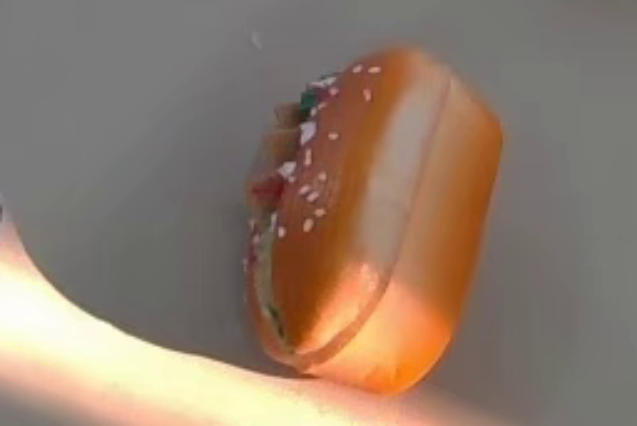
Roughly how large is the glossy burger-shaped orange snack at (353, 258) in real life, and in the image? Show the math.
Physical span: about 7.2 cm
Endpoints: (324, 378), (407, 47)
Span in the image = sqrt((407 - 324)^2 + (378 - 47)^2) = 341 px
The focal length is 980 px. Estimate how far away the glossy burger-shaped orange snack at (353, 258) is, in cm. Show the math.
Depth = focal length * physical span / span in the image = 980 * 7.2 / 341 = 20.7 cm
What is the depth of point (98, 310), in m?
0.198
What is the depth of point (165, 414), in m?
0.189
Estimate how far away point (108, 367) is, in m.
0.192
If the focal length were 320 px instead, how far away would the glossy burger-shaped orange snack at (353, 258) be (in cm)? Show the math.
Depth = focal length * physical span / span in the image = 320 * 7.2 / 341 = 6.8 cm
